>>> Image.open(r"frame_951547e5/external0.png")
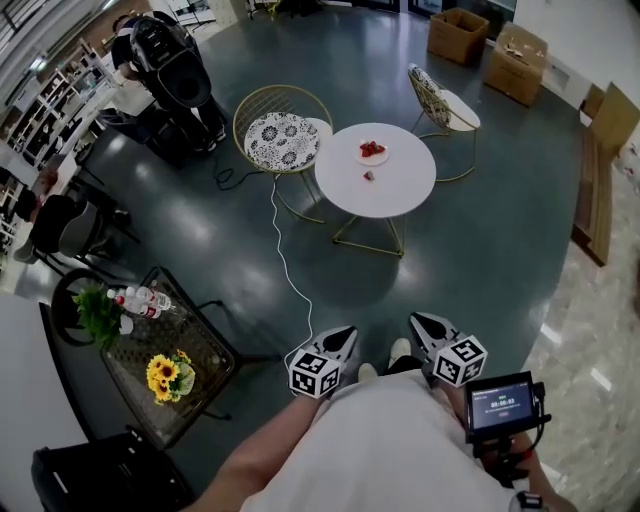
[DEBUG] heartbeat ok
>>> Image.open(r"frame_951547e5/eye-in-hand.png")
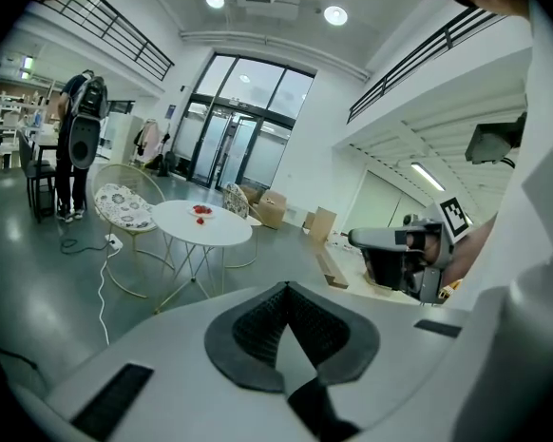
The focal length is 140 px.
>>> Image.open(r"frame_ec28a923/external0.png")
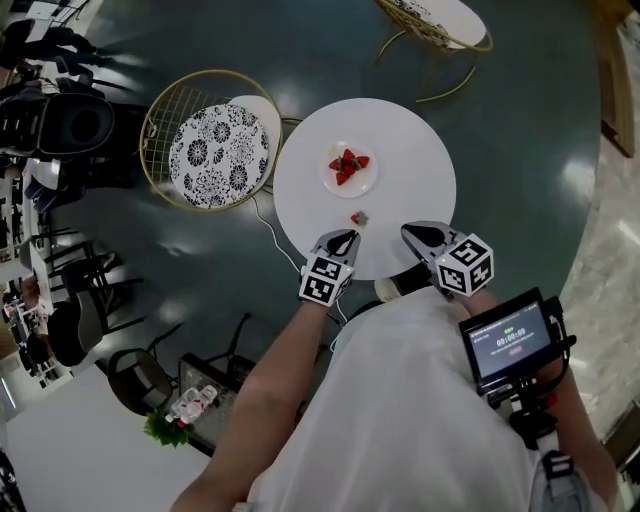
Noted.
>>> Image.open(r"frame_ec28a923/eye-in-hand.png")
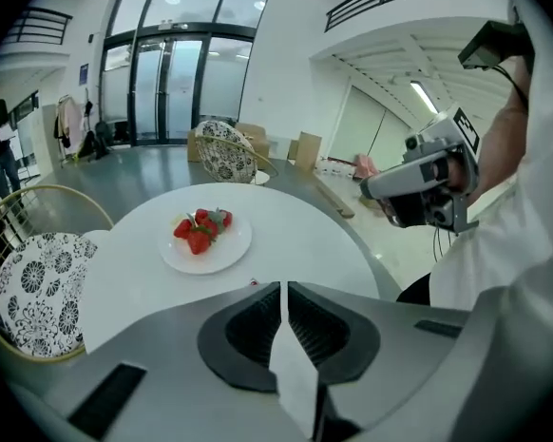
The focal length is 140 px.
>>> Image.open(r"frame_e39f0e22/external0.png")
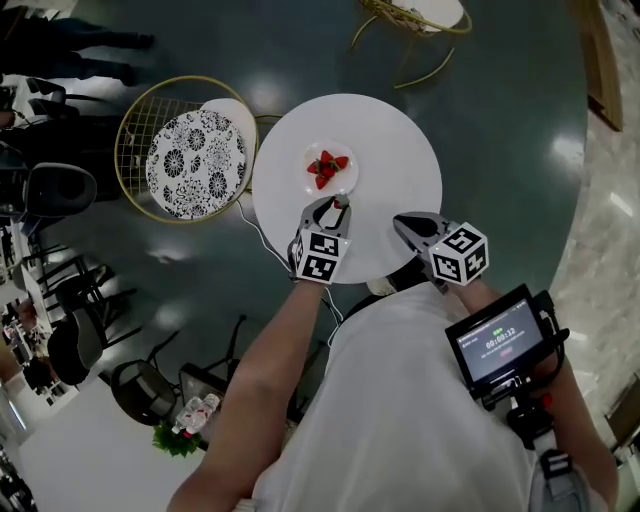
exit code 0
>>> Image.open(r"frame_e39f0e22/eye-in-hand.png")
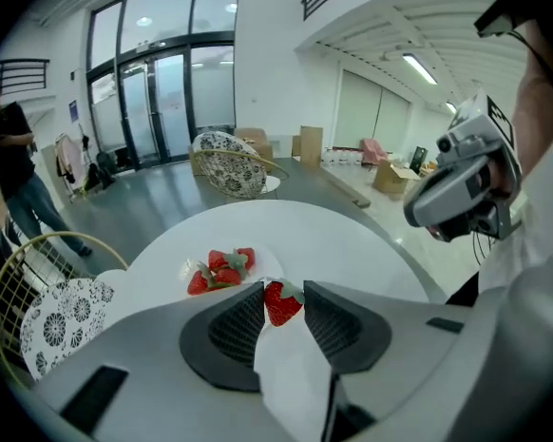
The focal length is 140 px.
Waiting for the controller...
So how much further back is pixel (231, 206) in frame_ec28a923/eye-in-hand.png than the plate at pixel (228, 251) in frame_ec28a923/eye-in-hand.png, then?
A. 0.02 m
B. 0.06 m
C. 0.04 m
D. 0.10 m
D. 0.10 m
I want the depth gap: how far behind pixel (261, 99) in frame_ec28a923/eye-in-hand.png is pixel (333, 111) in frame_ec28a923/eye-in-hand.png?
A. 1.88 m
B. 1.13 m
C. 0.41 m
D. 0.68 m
C. 0.41 m
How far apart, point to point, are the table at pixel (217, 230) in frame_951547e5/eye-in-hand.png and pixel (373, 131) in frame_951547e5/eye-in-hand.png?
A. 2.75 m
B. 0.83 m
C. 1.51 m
A. 2.75 m
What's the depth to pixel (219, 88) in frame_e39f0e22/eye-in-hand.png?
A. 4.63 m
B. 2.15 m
B. 2.15 m
